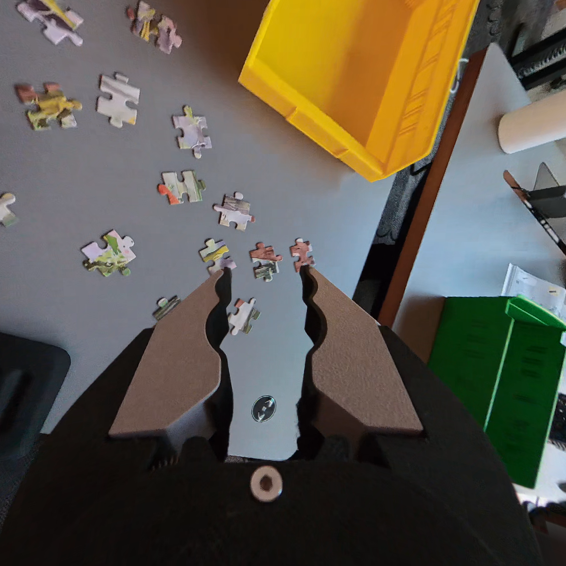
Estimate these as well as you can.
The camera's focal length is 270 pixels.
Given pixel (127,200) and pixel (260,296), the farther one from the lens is pixel (260,296).
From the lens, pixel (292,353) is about 36 cm away.
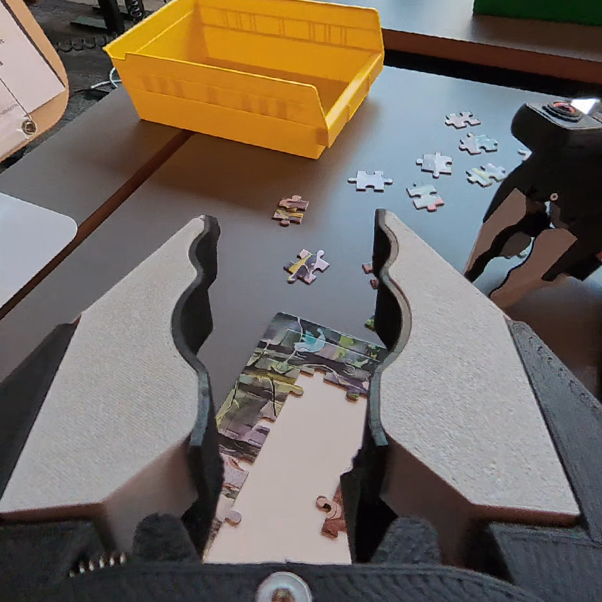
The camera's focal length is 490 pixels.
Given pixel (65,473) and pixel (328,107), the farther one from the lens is pixel (328,107).
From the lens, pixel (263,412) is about 39 cm away.
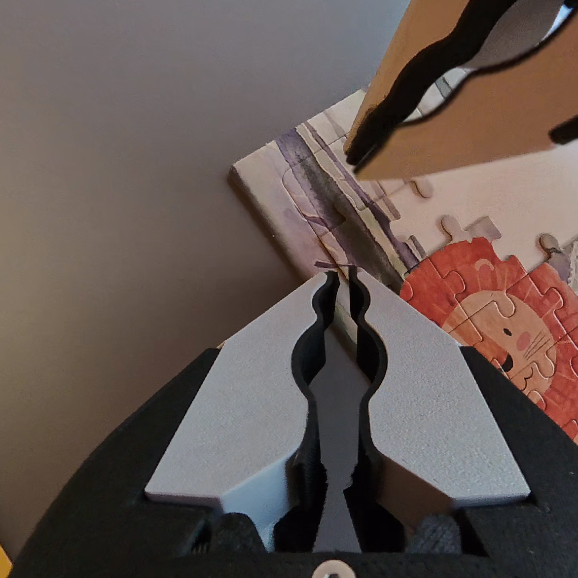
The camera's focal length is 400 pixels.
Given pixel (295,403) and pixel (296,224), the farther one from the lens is pixel (296,224).
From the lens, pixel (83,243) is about 17 cm away.
